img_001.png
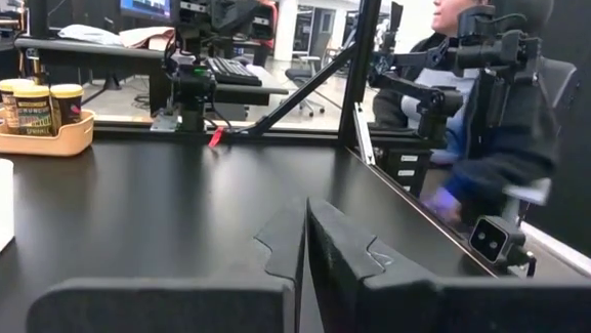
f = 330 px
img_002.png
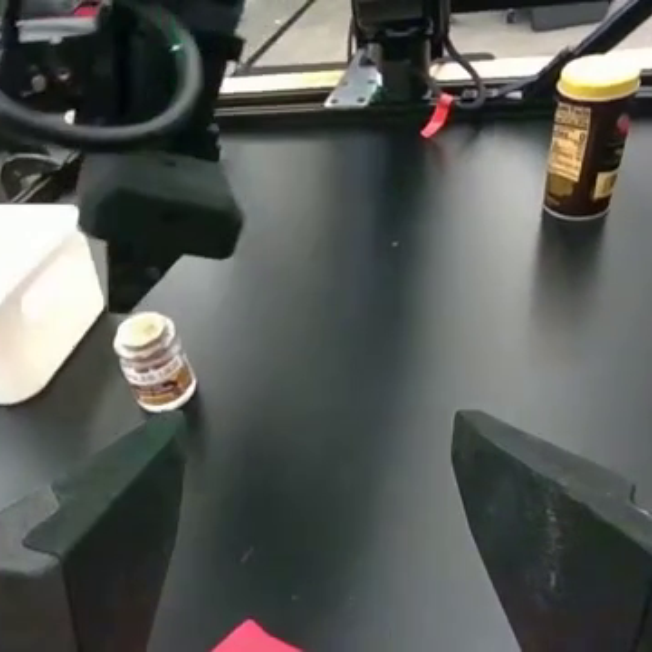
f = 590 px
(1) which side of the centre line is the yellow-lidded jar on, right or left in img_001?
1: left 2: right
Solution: 1: left
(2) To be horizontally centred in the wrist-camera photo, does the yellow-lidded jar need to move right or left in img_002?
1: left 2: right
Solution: 1: left
